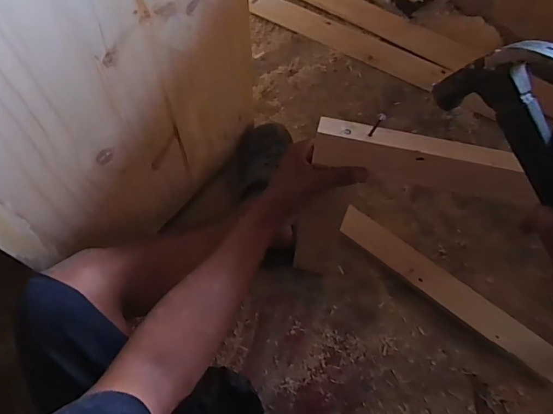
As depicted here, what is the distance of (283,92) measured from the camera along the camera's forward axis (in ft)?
3.387

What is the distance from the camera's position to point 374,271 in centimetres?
82.3

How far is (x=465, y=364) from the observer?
761 millimetres

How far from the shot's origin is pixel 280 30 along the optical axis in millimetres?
1129

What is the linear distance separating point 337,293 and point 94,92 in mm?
551

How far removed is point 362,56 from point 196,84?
56.2 centimetres

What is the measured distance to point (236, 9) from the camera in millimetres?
607

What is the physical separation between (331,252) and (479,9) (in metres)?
0.713

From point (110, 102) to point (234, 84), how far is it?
0.892ft

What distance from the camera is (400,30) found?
1039 mm

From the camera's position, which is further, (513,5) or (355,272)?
(513,5)

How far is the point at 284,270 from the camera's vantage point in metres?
0.815

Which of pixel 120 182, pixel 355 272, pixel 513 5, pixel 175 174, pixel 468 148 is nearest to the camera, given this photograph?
pixel 468 148

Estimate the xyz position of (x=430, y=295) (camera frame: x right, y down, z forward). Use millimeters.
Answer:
(280, 162, 797)

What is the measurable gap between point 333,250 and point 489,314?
0.946 ft

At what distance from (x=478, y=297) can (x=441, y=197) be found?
195mm

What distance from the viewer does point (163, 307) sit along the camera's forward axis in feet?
1.489

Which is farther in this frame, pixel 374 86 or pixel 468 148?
pixel 374 86

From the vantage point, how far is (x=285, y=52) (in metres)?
1.079

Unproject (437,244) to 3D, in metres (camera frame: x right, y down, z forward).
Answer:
(0.319, 0.076, 0.869)

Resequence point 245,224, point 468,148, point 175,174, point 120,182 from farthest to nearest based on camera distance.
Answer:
point 175,174, point 120,182, point 245,224, point 468,148

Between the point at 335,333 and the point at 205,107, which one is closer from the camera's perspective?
the point at 205,107

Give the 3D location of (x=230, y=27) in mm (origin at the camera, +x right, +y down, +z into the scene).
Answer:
(-69, -265, 615)
